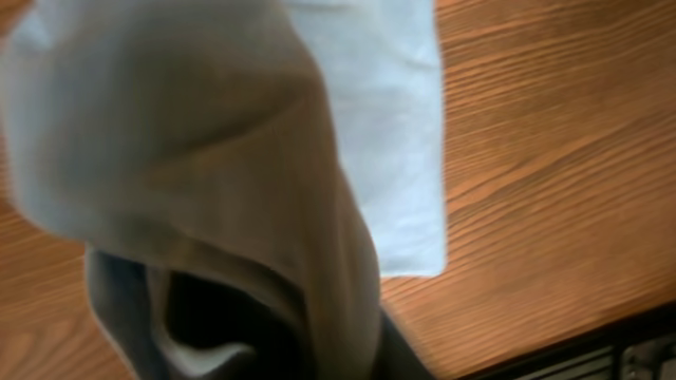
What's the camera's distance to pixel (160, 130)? 16.3 centimeters
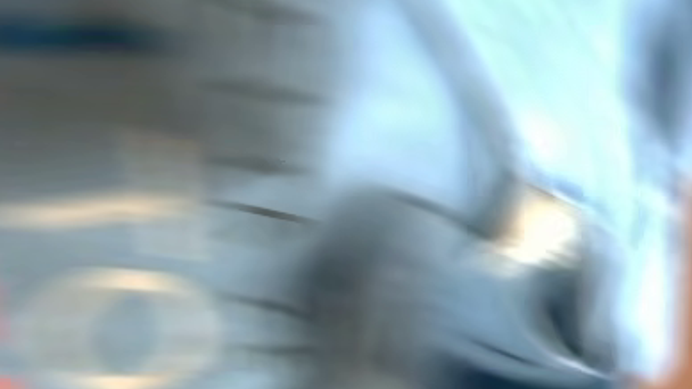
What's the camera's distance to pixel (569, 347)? 18.4 centimeters
